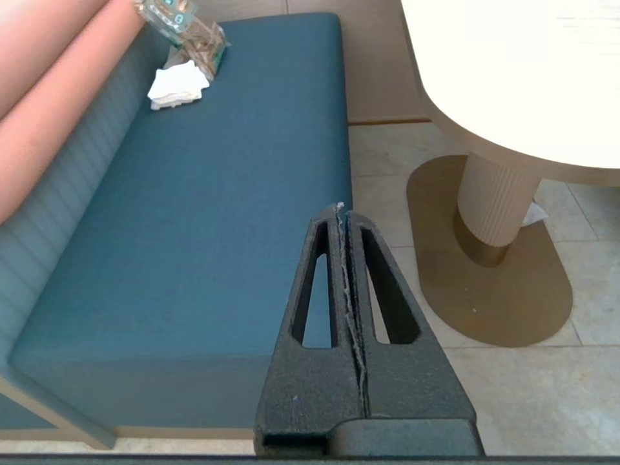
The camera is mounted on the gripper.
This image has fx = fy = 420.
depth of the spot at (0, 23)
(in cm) About 60.1 cm.
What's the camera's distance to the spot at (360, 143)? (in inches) About 63.9 in.
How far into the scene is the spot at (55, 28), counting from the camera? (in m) About 0.693 m.
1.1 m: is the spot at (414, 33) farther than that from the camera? No.
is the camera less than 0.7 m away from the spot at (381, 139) No.
